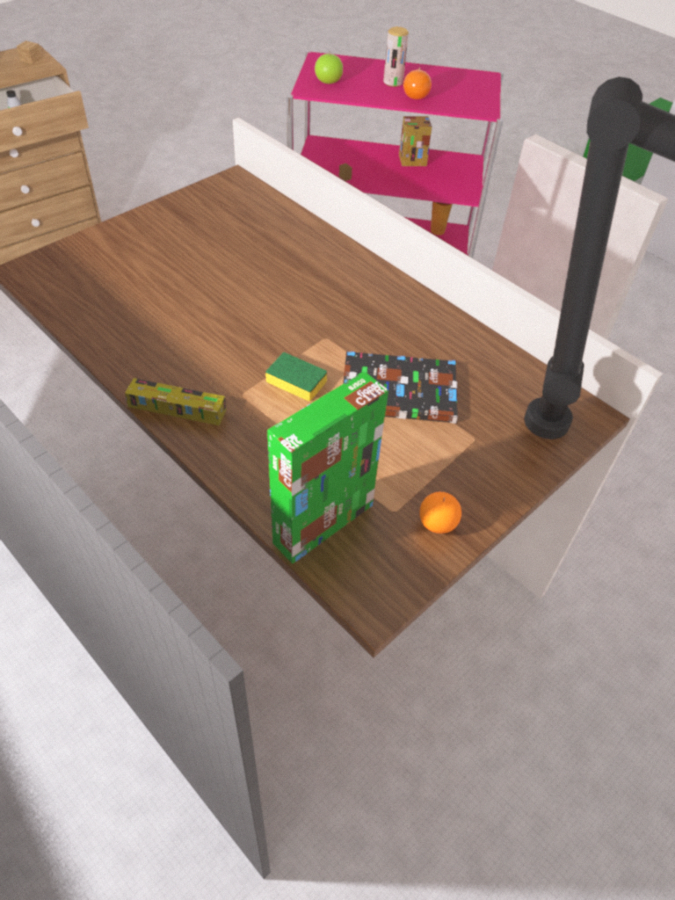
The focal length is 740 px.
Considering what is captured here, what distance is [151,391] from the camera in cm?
147.7

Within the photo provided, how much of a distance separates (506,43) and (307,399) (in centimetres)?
410.0

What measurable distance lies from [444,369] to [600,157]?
590mm

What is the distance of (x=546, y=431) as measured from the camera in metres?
1.48

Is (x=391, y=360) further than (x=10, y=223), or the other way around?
(x=10, y=223)

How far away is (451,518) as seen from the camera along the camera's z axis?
4.246 feet

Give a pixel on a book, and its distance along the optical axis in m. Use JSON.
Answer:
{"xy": [410, 384], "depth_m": 1.549}

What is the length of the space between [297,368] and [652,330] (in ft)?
6.36

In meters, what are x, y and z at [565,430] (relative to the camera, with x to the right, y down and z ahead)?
(0.459, -0.040, 1.483)

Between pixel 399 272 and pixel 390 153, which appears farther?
pixel 390 153

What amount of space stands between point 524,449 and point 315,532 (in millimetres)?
483

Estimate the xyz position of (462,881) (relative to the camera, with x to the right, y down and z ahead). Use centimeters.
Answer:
(28.4, 97.6, 167.0)

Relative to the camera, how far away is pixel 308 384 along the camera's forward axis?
151.9cm

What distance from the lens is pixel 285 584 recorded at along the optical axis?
2.13 m

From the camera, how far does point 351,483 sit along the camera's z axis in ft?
4.10

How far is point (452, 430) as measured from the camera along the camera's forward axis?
59.06 inches

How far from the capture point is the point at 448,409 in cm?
150.8

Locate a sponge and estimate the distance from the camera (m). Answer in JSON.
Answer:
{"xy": [296, 376], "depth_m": 1.532}

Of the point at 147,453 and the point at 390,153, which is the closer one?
the point at 390,153
